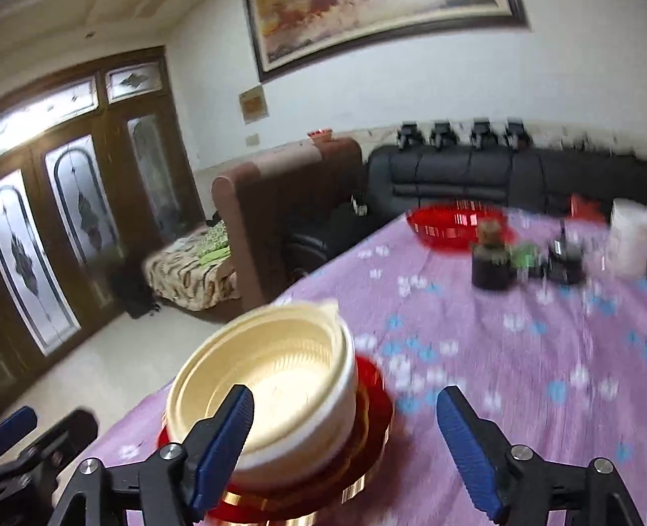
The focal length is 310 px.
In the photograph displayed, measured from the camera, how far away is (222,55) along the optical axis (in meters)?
2.207

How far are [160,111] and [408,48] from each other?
255.3 centimetres

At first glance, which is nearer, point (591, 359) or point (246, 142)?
point (591, 359)

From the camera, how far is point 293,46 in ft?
5.973

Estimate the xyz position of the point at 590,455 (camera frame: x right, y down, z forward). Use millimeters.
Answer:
(213, 144, 138)

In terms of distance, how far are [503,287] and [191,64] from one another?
3.383m

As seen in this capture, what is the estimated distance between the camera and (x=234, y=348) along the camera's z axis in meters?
0.257

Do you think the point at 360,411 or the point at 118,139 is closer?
the point at 360,411

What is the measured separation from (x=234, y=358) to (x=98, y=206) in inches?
117.68

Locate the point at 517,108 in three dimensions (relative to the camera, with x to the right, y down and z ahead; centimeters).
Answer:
(97.2, -85.2, 122.3)

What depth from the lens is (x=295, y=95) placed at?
79.37 inches

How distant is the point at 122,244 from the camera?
2557 millimetres

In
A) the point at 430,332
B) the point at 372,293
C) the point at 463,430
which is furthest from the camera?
the point at 372,293

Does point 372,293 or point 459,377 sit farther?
point 372,293

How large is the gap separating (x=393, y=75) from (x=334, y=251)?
1144 millimetres

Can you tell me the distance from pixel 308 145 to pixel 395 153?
1.565 ft

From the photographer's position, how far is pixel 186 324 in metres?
2.067

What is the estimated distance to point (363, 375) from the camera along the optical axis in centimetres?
24.4

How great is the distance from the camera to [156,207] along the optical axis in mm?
2823

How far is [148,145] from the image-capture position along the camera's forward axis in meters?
2.647

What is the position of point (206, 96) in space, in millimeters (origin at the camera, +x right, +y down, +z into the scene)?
(-1144, -1657, 2553)

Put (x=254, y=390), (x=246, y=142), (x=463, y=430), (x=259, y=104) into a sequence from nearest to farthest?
1. (x=463, y=430)
2. (x=254, y=390)
3. (x=259, y=104)
4. (x=246, y=142)

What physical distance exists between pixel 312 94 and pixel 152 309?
218.6cm
